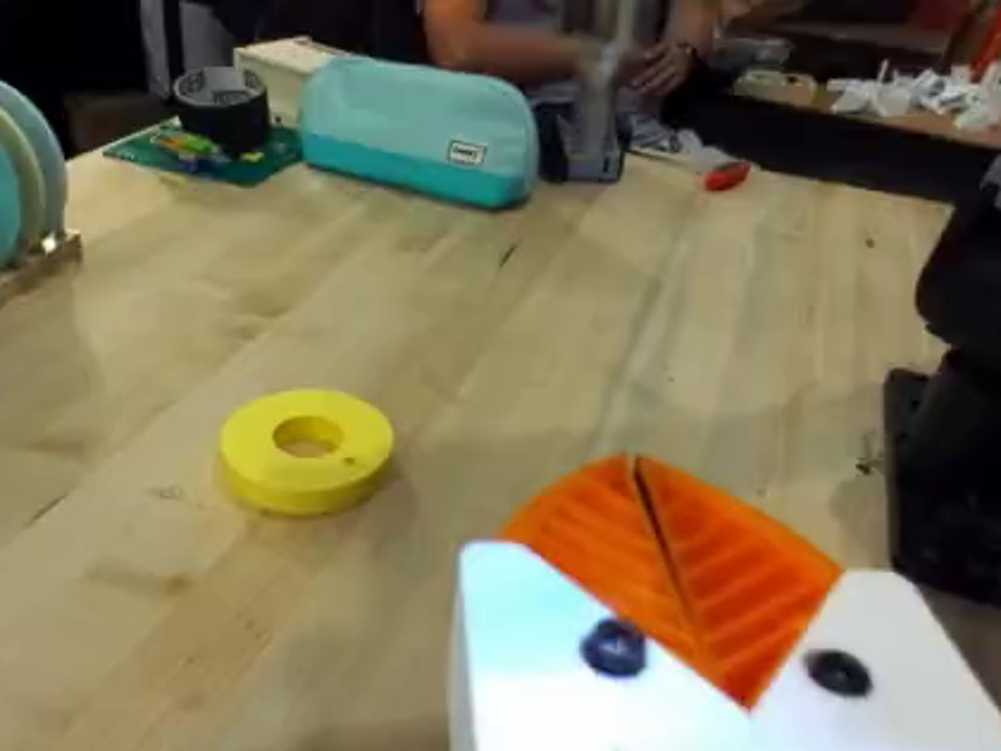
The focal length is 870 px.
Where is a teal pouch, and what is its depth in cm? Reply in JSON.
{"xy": [423, 129], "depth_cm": 76.4}
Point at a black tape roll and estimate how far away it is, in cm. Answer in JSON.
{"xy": [218, 94], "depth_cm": 81.3}
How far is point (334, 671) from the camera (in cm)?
35.1
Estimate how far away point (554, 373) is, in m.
0.546
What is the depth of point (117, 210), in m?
0.719
